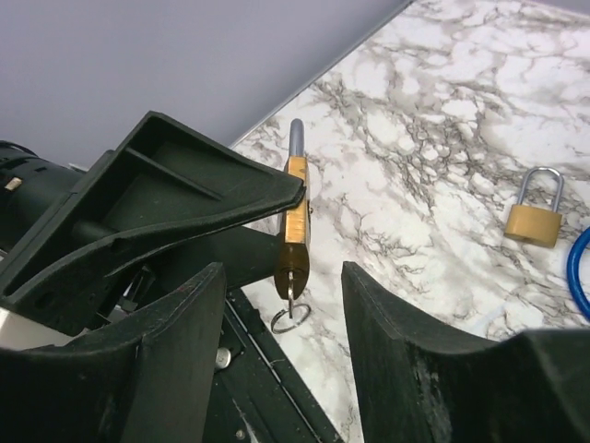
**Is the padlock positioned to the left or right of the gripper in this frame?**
right

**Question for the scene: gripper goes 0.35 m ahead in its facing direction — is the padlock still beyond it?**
no

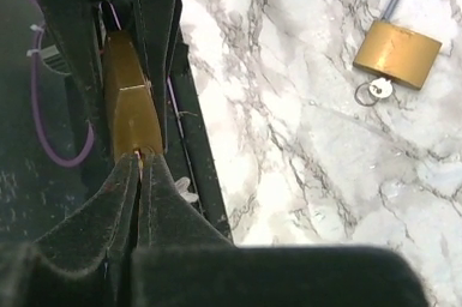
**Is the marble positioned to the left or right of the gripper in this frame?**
right

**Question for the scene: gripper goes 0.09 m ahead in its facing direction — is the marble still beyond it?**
yes

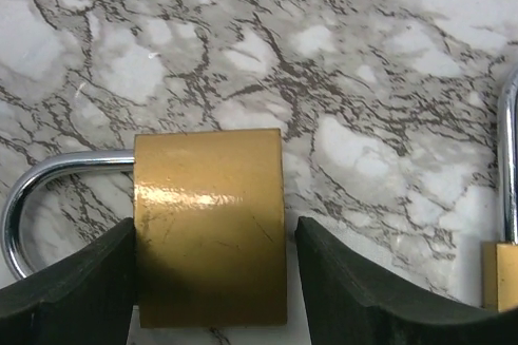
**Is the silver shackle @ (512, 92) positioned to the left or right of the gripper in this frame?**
right

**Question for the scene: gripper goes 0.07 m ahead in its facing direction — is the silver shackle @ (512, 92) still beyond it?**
no

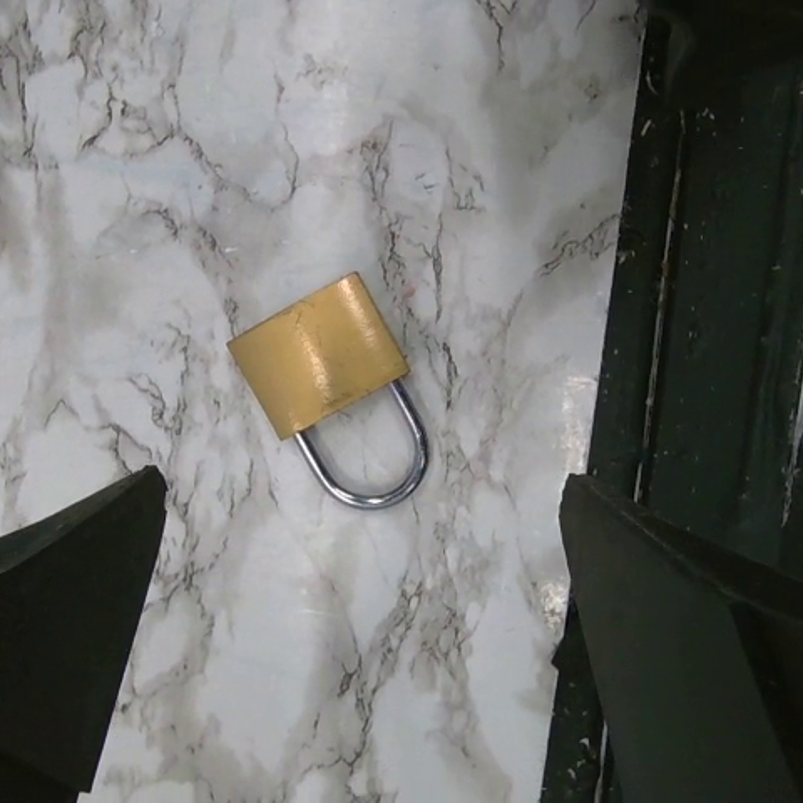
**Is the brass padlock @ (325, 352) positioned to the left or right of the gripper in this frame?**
left

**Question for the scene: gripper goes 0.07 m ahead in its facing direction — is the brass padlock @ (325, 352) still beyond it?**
yes

